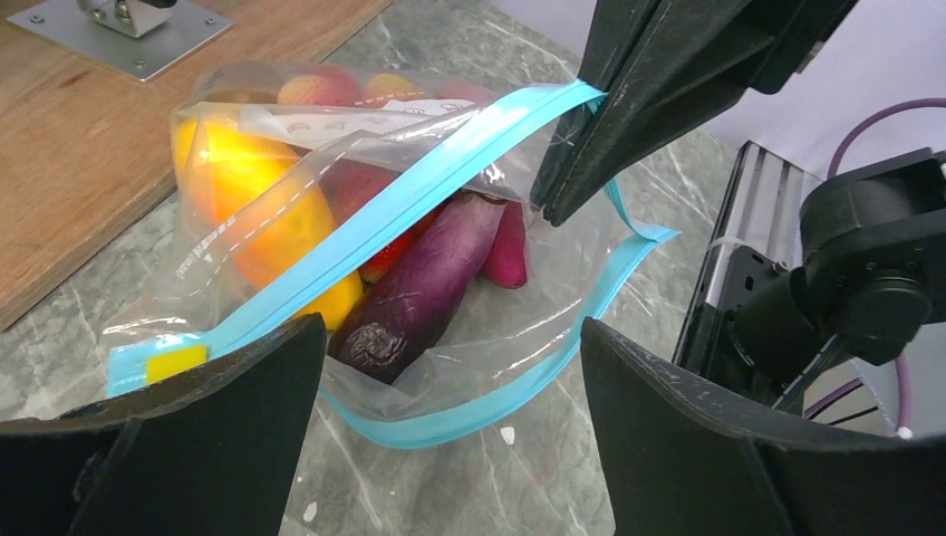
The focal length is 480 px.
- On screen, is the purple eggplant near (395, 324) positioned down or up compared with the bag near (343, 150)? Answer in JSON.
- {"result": "down"}
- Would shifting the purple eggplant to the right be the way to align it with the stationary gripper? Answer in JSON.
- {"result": true}
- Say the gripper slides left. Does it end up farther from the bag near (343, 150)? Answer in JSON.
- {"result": false}
